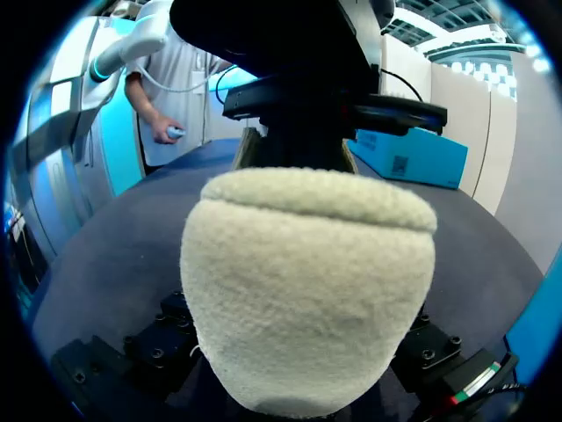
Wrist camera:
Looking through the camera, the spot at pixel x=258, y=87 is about 83 mm away.
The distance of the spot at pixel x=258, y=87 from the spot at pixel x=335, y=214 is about 88 mm.
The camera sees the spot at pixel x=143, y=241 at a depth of 179 mm.
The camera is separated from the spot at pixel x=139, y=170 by 1516 mm.
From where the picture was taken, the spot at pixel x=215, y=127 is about 1712 mm away.
